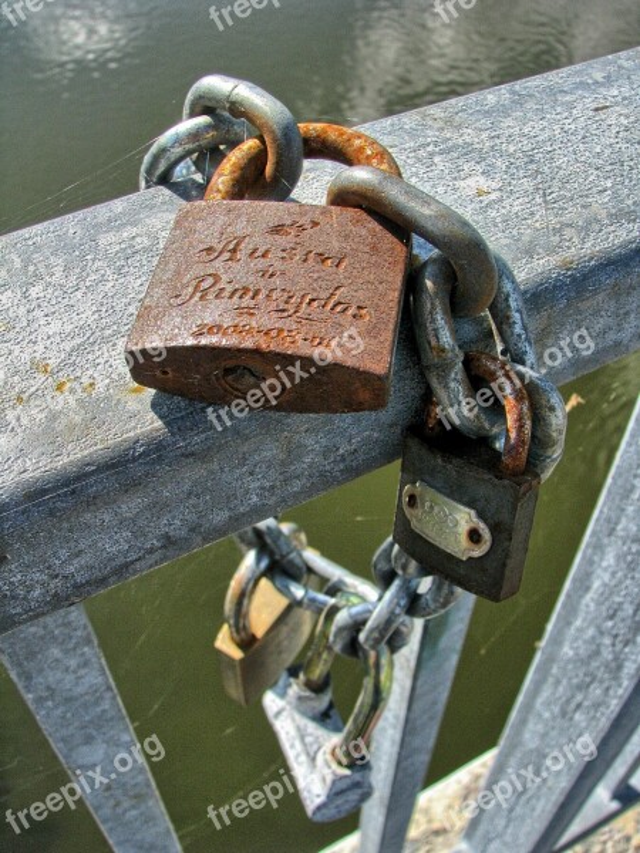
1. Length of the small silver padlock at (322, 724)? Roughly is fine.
80 mm
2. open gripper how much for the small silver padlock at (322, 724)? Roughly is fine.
36 mm
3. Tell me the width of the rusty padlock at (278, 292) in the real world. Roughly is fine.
64 mm
